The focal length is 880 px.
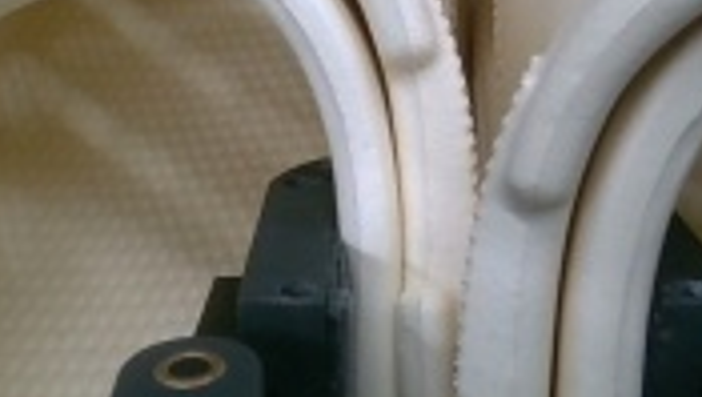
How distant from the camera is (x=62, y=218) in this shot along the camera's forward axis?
19.5 centimetres

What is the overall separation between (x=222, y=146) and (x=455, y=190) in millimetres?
115

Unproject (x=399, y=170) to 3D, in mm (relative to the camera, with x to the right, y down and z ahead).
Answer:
(5, -3, 92)

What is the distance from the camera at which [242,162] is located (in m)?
0.197

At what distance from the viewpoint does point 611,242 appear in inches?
2.95

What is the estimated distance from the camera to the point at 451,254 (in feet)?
0.290

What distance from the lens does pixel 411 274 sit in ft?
0.291

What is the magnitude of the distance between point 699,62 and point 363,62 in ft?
0.117

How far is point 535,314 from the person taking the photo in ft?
0.257

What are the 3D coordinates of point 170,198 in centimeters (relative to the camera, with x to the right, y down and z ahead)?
(-4.0, 0.0, 19.8)

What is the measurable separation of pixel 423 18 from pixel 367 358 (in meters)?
0.036

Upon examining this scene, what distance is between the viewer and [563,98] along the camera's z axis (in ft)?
0.233

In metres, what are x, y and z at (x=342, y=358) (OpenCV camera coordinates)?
(-0.001, 0.016, 0.085)

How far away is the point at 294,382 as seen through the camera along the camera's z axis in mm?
82

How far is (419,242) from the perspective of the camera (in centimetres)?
8.9
